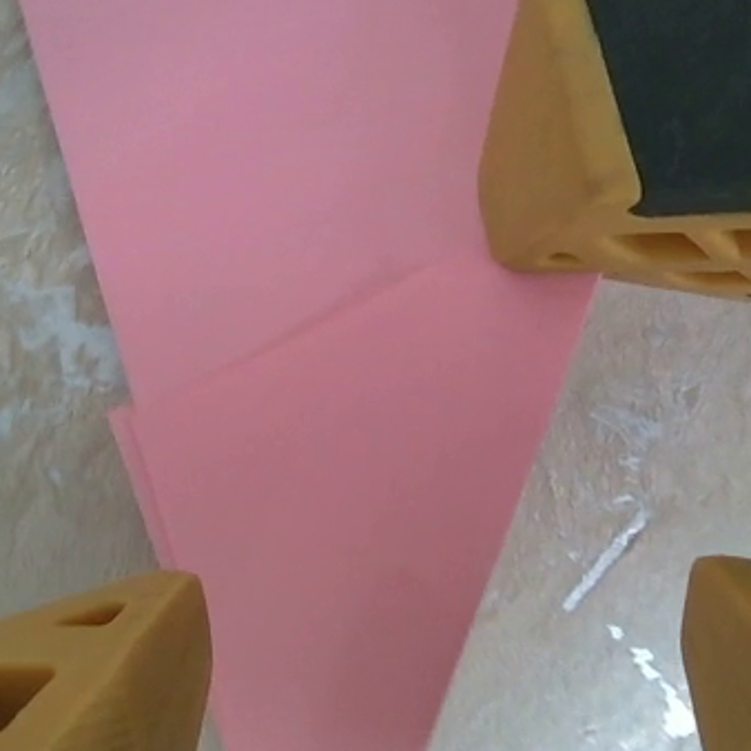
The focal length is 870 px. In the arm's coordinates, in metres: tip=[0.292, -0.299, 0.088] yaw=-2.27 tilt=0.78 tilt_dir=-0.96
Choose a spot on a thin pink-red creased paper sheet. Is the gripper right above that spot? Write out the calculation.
Thin pink-red creased paper sheet: pixel (271, 1)
Going straight down, the gripper lands at: (357, 578)
Gap right in the picture ~ -0.020 m
Gap up in the picture ~ 0.116 m
Picture right, in the arm's axes = (cos(yaw), sin(yaw)) = (cos(-2.27), sin(-2.27)) = (-0.644, -0.765)
Picture up, in the arm's axes = (-sin(yaw), cos(yaw)) = (0.765, -0.644)
Move = gap right * picture right + gap up * picture up = -0.020 * (-0.644, -0.765) + 0.116 * (0.765, -0.644) = (0.102, -0.059) m
Goal = tip + move = (0.292, -0.299) + (0.102, -0.059) = (0.394, -0.358) m
Length of the move = sqrt(0.102**2 + (-0.059)**2) = 0.118 m
Lined up (within 0.02 m)? 0.118 >= 0.02, so no
